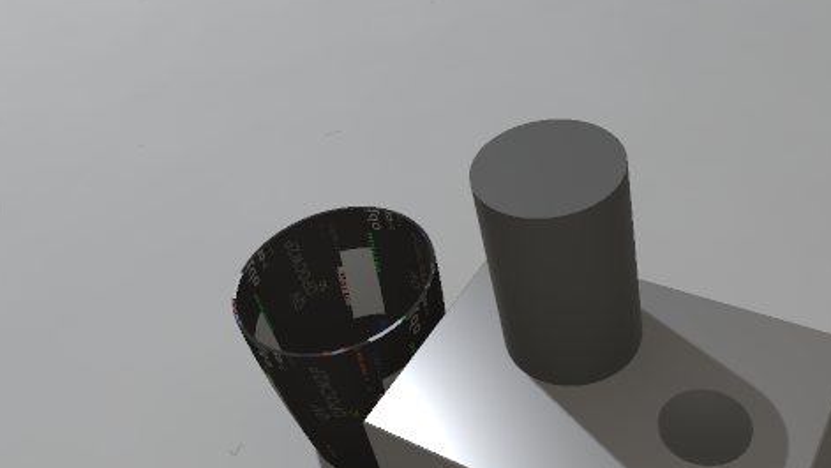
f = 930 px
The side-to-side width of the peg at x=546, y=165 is 3.6 centimeters.
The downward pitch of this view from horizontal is 41°.
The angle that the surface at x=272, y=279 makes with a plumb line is 3°.
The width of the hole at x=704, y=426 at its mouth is 2.1 centimeters.
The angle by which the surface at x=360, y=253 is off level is 86°.
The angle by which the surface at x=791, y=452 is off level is 0°.
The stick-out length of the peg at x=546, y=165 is 5.6 centimeters.
